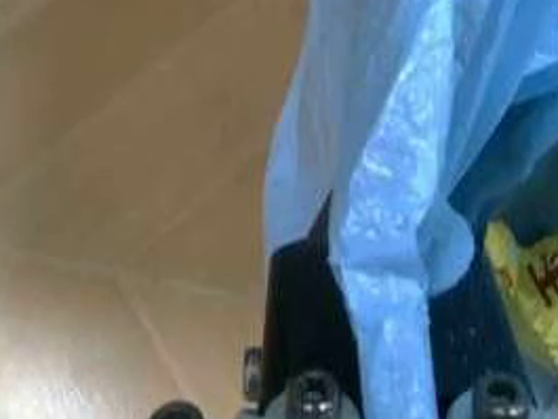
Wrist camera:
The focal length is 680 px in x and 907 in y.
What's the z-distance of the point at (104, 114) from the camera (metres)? About 0.864 metres.
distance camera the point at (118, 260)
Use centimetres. 82.1 centimetres or so.
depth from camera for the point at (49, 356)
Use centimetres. 78.6 centimetres or so.
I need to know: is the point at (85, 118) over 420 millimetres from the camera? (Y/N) Y
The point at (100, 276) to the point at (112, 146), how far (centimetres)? That's roughly 12.4 centimetres.
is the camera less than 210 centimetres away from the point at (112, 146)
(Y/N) Y
